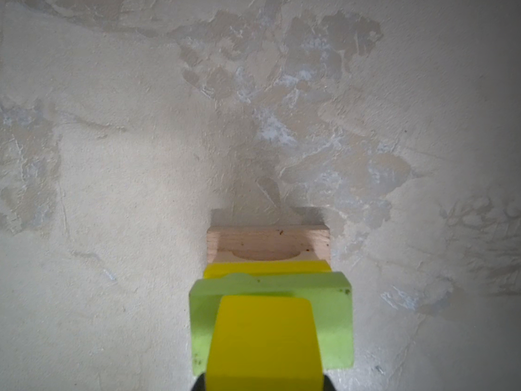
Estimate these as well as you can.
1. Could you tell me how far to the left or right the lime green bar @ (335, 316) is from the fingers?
2.7 centimeters right
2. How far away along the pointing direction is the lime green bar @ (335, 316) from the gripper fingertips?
2.0 centimeters
